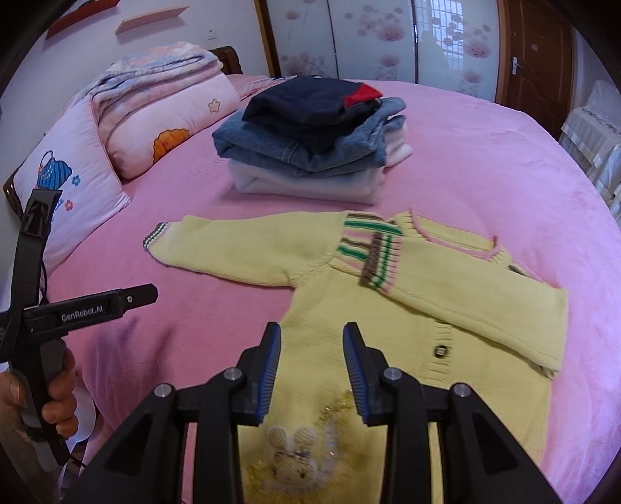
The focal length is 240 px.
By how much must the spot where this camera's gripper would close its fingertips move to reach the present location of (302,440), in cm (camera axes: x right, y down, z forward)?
(-0.8, 9.7, 1.7)

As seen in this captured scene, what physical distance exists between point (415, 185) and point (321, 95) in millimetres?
204

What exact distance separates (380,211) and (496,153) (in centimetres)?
41.9

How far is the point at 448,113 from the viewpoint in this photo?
1.955 ft

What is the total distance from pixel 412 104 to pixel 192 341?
947 mm

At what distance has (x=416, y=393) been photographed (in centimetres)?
6.6

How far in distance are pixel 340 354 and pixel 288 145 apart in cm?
26.5

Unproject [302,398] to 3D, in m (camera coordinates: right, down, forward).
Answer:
(-0.007, 0.107, 0.172)

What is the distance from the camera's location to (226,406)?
0.06m

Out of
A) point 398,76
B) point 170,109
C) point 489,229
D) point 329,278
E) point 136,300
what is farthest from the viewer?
point 398,76

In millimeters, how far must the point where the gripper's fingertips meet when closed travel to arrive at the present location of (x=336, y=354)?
76

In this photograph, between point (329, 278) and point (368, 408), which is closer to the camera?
point (368, 408)

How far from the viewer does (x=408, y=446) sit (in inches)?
1.80

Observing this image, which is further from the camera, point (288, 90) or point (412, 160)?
point (412, 160)

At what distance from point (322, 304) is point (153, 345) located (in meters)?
0.20

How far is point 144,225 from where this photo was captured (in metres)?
0.38

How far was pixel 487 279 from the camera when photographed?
211 millimetres

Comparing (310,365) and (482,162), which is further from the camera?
(482,162)

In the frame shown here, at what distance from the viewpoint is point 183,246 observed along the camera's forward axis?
30.6cm

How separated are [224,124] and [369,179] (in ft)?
0.75

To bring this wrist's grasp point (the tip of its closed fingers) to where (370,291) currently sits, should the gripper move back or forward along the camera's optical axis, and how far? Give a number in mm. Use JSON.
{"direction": "forward", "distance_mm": 98}

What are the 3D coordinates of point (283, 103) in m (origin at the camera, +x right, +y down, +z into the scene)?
(-0.036, -0.209, 0.251)

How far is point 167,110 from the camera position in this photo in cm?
56.5

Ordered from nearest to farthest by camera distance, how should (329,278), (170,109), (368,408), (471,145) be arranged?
1. (368,408)
2. (329,278)
3. (471,145)
4. (170,109)

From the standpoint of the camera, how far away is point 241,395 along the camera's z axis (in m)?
0.07

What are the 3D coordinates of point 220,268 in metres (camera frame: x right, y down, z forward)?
(-0.111, 0.002, 0.275)

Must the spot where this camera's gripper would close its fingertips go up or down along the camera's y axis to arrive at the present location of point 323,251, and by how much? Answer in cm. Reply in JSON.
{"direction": "up", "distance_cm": 5.3}
